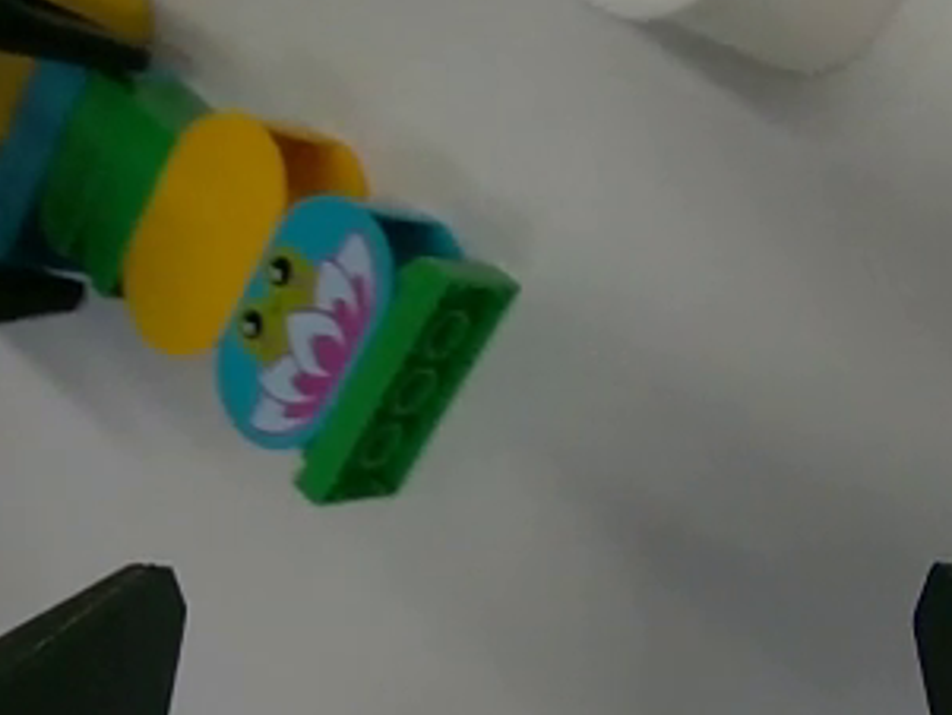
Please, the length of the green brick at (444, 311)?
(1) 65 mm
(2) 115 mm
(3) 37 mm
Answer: (1) 65 mm
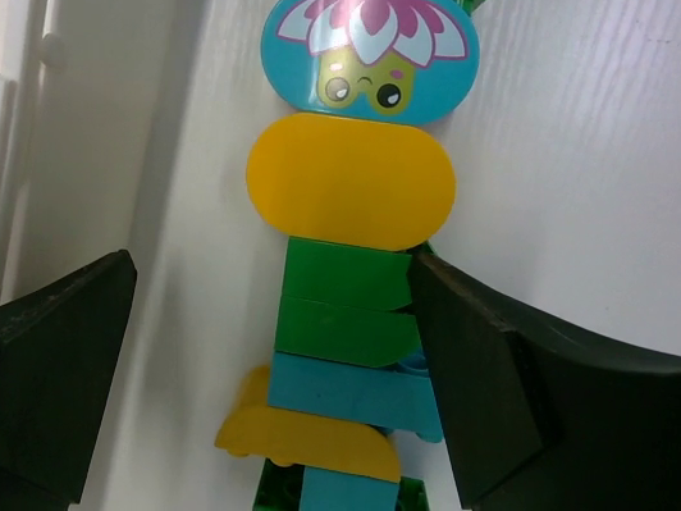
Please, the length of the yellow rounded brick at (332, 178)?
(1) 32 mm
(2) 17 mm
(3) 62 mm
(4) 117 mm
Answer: (3) 62 mm
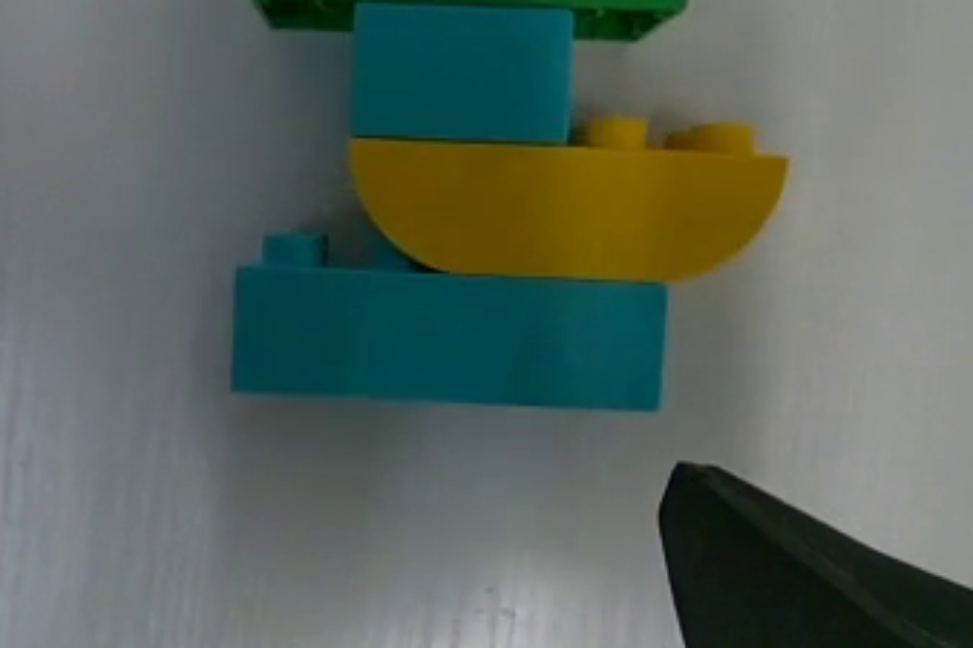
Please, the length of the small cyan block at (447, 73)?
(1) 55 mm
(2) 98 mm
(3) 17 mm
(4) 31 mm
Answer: (4) 31 mm
